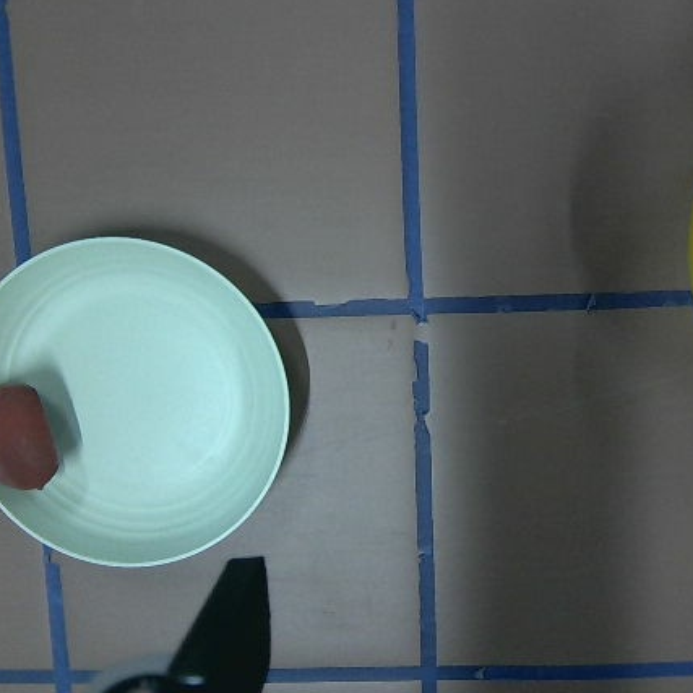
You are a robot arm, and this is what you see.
The gap from the gripper tips to the plate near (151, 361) is around 14 inches.
